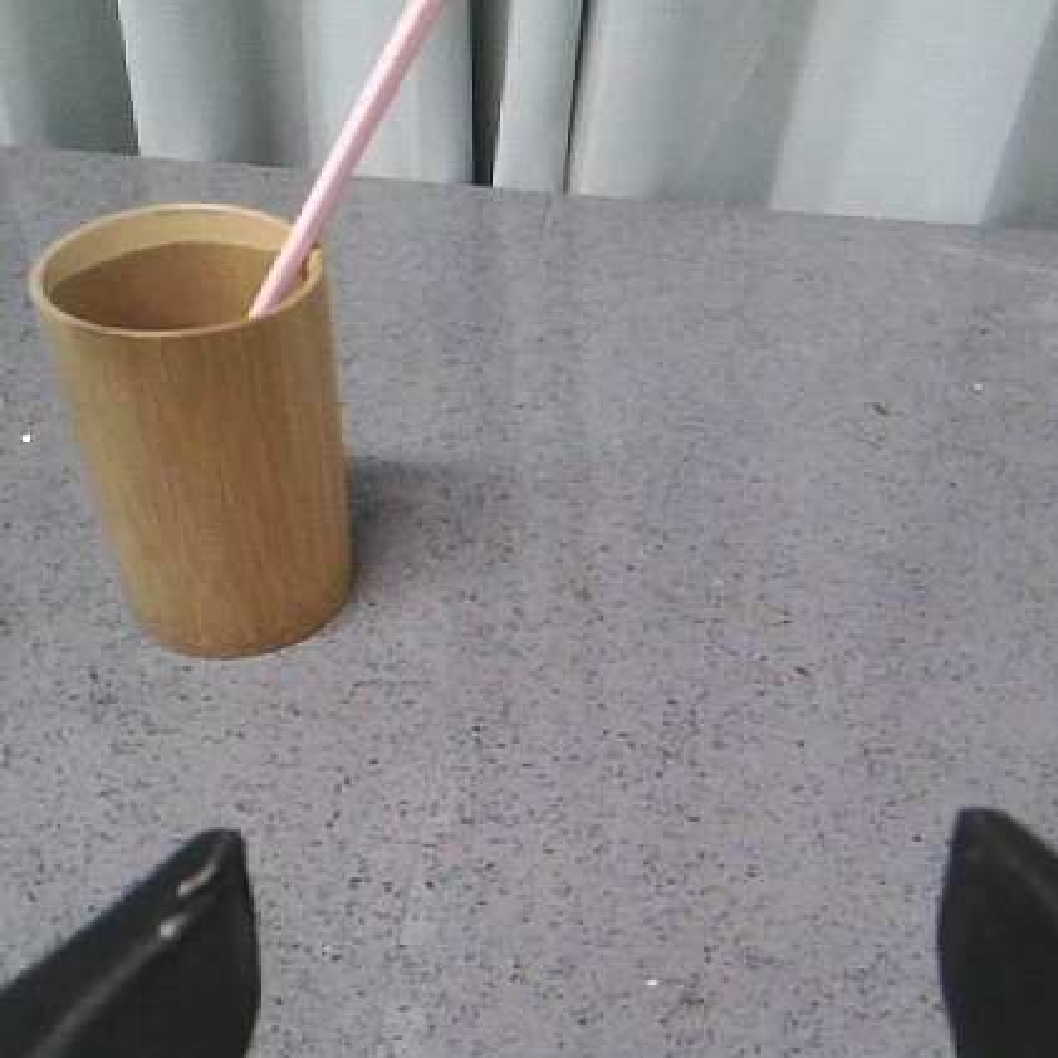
**Planning a pinch grasp on the bamboo cup: how wide is it? Tell me briefly.**
About 7.7 centimetres, judging by the image.

**How long is the bamboo cup please? Tell me briefly.**
around 14.6 centimetres

